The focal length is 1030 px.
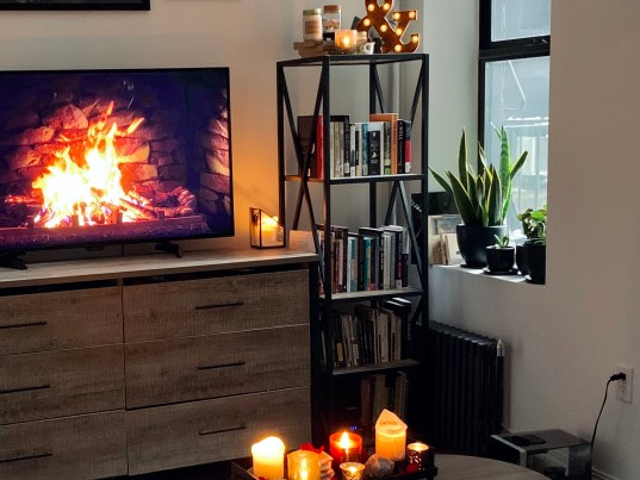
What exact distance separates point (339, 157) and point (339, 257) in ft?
1.23

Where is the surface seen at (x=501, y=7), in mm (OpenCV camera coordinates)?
(703, -915, 4225)

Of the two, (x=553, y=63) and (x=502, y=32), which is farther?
(x=502, y=32)

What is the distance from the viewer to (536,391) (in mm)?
3714

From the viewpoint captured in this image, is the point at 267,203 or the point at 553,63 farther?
the point at 267,203

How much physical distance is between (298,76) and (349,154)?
48cm

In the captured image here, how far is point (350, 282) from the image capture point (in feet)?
12.9

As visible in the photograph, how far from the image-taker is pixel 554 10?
11.6 feet

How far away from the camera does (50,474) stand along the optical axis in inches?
133

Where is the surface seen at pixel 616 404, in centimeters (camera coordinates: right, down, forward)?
(93, 52, 339)

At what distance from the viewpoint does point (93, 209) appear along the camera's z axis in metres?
3.73

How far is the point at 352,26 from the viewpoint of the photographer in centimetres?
408

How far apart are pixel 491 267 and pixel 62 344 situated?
5.31 feet

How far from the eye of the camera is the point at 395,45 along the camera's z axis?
12.9 feet

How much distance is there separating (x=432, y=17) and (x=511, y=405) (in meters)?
1.55

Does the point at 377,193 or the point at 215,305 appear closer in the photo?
the point at 215,305

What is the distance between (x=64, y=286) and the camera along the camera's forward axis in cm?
337

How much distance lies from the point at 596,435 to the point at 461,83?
1544 mm

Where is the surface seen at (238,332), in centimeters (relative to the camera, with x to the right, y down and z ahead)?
(-29, 33, 365)

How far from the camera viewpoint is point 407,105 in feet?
14.1

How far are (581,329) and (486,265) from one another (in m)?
0.58
